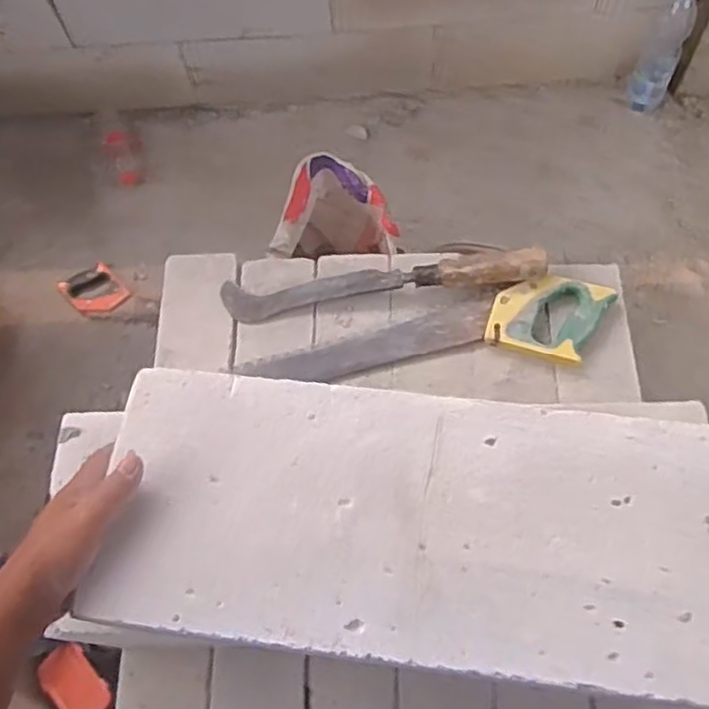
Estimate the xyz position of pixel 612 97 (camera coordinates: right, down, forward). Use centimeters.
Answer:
(65.8, -65.6, 184.3)

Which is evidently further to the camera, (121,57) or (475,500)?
(121,57)

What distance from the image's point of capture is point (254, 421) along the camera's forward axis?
1.867ft

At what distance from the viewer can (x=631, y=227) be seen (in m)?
1.680

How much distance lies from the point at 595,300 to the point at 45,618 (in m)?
0.701

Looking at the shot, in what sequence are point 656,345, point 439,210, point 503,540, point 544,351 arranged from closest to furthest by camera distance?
point 503,540 → point 544,351 → point 656,345 → point 439,210

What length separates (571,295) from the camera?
0.916 meters

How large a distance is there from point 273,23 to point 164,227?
1.754 ft

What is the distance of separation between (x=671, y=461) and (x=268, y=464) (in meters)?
0.302

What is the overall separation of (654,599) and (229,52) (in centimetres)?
159.2

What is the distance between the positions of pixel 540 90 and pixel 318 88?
1.883 feet

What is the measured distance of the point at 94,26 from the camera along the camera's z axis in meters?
1.651

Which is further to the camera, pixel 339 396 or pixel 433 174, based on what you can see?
pixel 433 174

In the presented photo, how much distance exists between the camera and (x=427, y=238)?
172.2cm

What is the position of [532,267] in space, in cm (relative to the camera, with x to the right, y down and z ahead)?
(22.1, -10.8, 89.5)

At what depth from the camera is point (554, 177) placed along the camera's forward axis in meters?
1.800

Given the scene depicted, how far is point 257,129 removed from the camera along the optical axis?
181.5cm

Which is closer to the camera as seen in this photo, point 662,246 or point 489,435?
point 489,435

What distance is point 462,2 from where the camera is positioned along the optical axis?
1.645 metres

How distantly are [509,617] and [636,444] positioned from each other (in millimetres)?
161

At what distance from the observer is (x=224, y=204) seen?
5.753 ft

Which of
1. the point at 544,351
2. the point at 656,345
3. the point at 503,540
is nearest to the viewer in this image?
the point at 503,540

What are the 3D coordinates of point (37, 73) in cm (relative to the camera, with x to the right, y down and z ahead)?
(-76.5, -67.8, 174.4)
